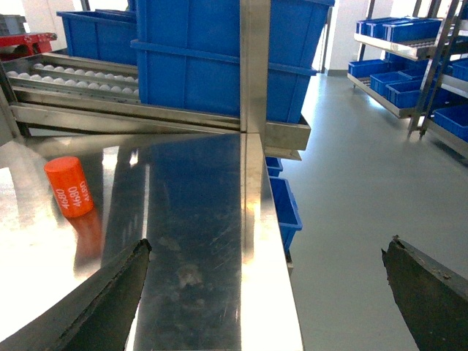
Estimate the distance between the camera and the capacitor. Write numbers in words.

Forty-two centimetres

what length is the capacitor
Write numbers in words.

Ten centimetres

